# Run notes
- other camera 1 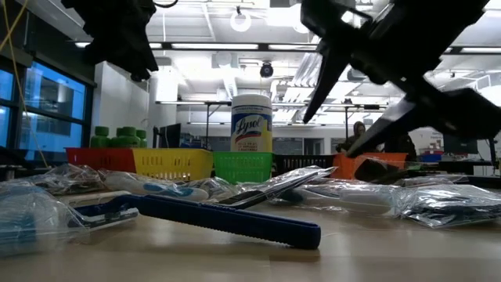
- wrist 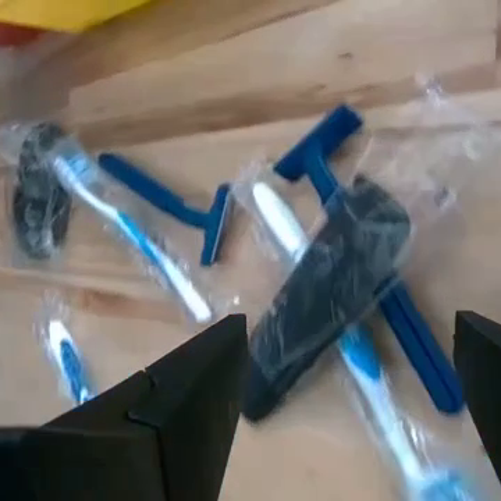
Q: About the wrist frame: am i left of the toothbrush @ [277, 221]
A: no
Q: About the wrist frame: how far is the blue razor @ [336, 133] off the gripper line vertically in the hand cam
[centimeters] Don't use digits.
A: up four centimetres
